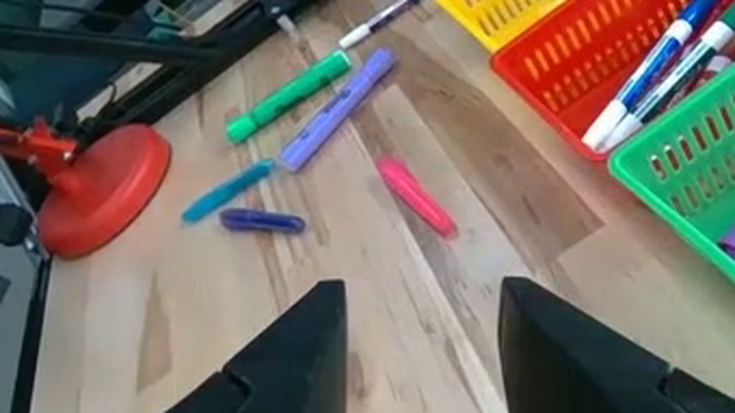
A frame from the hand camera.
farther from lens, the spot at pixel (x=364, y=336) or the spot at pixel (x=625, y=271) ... the spot at pixel (x=364, y=336)
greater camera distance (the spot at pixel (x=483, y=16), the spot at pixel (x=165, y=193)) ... the spot at pixel (x=165, y=193)
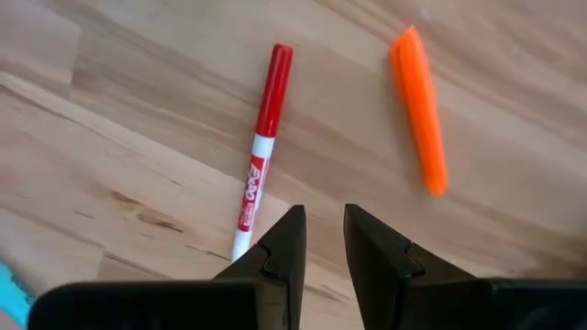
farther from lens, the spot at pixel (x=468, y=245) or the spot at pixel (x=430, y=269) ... the spot at pixel (x=468, y=245)
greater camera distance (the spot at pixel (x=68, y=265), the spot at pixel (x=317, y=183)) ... the spot at pixel (x=68, y=265)
